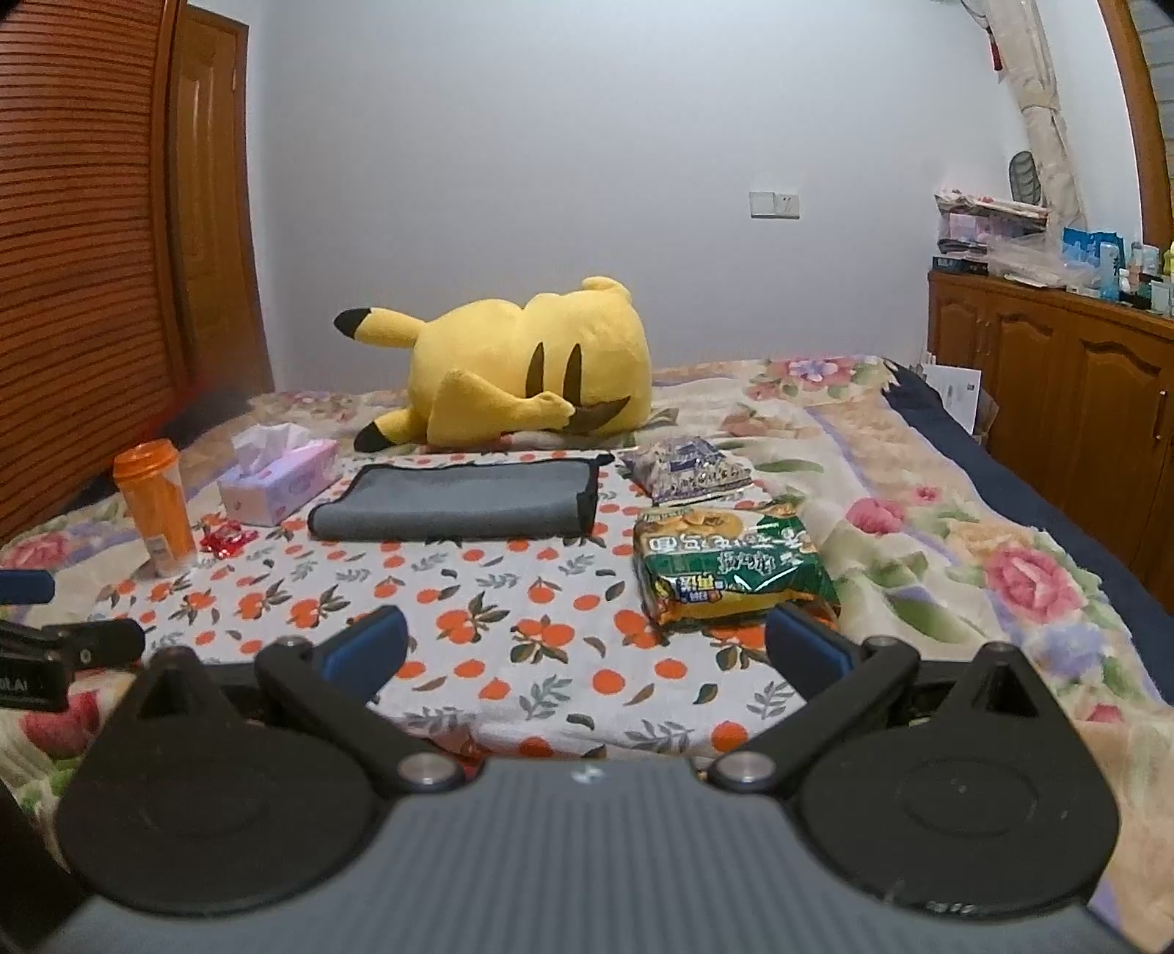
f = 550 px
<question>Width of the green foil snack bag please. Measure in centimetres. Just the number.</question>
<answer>13.7</answer>
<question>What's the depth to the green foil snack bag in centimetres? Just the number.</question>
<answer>38.4</answer>
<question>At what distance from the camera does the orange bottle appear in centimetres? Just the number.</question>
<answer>41.6</answer>
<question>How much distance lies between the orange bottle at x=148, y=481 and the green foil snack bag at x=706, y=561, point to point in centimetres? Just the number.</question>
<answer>53.5</answer>
